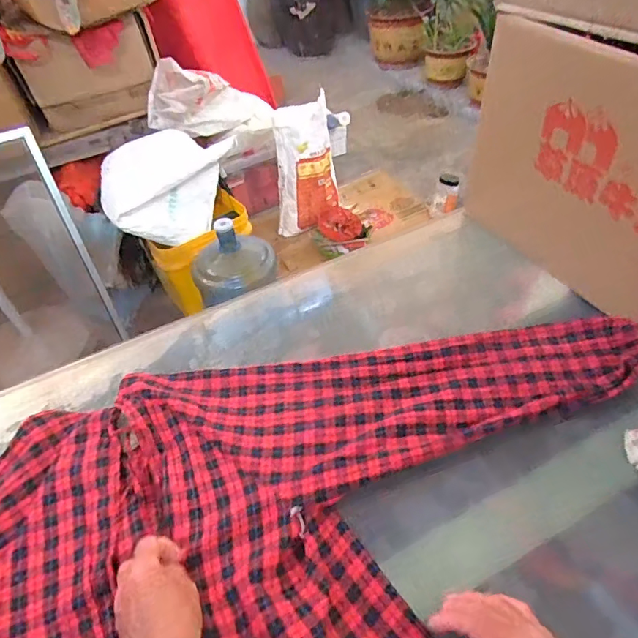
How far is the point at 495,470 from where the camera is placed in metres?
0.485

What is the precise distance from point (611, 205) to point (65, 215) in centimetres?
141.2

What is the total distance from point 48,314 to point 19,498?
4.870 ft

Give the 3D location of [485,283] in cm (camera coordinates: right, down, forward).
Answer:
(24.2, -5.2, 68.0)

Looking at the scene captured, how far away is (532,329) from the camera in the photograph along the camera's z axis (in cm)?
60.9

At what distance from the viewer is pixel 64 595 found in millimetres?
454

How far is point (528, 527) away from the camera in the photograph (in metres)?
0.462

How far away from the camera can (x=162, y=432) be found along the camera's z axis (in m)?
0.539

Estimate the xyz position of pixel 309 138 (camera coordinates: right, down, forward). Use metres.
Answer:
(-0.036, -0.716, 1.858)

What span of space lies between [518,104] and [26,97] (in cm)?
175.2

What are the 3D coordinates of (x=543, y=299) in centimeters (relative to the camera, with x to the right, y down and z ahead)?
(31.6, -2.7, 65.7)

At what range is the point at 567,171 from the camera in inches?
23.17

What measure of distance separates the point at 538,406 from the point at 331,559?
27.6 cm

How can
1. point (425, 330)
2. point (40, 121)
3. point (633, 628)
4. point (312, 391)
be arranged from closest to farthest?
point (633, 628)
point (312, 391)
point (425, 330)
point (40, 121)

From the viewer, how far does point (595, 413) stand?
0.521 meters

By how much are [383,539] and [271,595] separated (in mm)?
120

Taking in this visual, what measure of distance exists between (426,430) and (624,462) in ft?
0.675

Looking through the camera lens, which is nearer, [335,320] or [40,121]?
[335,320]

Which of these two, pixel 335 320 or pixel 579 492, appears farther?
pixel 335 320

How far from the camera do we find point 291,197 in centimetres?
198.4

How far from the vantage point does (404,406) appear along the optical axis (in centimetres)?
54.8

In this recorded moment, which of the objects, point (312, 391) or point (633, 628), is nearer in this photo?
point (633, 628)

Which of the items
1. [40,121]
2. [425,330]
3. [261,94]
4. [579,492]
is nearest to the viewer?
[579,492]
